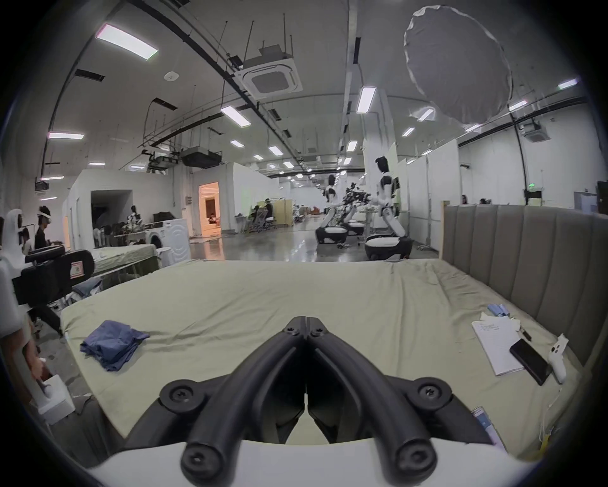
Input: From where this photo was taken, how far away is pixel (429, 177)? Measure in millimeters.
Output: Approx. 2686 millimeters
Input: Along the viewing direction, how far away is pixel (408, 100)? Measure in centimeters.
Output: Approx. 483.2 centimeters
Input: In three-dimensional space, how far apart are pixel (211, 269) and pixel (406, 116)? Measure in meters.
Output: Approx. 9.027 meters
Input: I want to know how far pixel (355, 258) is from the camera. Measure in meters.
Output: Approx. 2.886 meters
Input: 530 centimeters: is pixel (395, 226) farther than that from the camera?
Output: No
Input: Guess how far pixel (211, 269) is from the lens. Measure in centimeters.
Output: Approx. 105.6 centimeters
